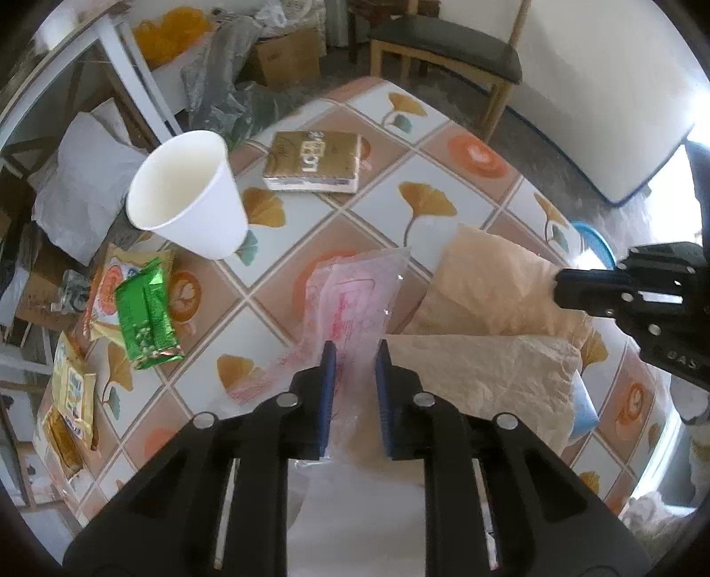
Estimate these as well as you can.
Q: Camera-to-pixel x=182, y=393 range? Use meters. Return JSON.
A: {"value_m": 0.163}
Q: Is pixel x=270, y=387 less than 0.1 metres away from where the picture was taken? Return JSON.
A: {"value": false}
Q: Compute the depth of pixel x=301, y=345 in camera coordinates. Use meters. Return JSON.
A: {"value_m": 0.175}
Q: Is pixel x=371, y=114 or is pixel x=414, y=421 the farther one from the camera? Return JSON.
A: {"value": "pixel x=371, y=114"}
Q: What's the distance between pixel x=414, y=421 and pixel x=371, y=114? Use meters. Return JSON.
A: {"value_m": 0.281}
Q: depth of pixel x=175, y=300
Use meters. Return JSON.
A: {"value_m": 0.187}
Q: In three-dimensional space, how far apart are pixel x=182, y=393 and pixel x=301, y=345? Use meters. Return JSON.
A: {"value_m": 0.105}
